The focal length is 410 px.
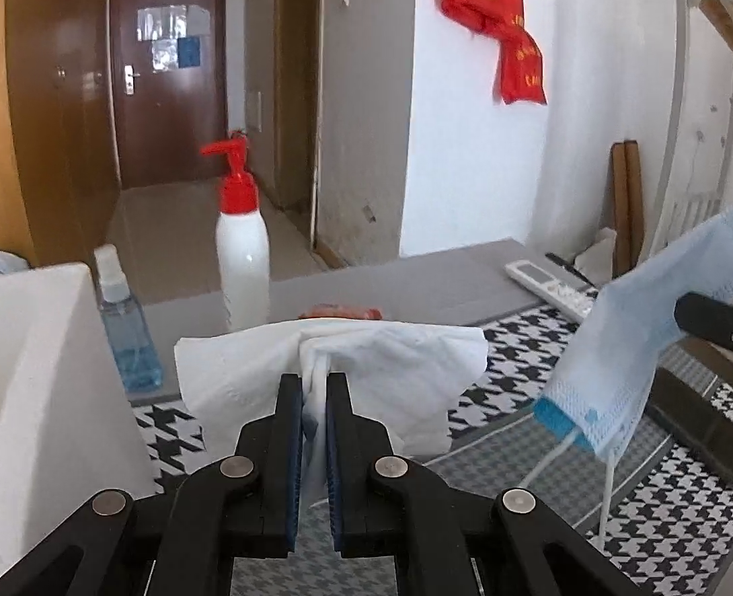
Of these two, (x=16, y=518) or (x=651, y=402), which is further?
(x=651, y=402)

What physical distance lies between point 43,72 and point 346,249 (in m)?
1.568

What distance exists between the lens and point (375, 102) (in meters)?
1.444

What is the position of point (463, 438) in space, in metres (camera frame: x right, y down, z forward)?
(0.078, 0.110, 0.307)

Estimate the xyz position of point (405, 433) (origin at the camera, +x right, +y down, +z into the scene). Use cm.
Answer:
(1.4, 4.6, 13.5)

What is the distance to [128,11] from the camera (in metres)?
2.402

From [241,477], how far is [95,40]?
3.206m

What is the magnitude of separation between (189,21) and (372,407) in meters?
3.790

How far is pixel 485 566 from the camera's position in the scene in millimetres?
67

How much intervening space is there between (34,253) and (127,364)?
1.127m

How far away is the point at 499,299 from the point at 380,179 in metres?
1.147

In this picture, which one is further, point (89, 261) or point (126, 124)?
point (126, 124)

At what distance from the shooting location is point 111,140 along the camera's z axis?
2794 mm

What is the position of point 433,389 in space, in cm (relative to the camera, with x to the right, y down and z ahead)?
(2.4, 3.1, 14.0)

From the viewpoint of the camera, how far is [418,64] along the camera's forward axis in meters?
1.190

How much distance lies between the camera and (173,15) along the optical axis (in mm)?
2613

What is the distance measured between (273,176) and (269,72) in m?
0.757

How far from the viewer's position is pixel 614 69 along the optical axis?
1613 millimetres

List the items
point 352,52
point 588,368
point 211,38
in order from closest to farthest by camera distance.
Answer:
point 588,368 → point 352,52 → point 211,38

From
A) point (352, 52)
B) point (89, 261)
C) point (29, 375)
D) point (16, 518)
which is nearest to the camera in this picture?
point (16, 518)

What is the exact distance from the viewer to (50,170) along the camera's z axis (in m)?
1.205

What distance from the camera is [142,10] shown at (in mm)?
2455

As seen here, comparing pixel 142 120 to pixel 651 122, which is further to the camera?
pixel 142 120
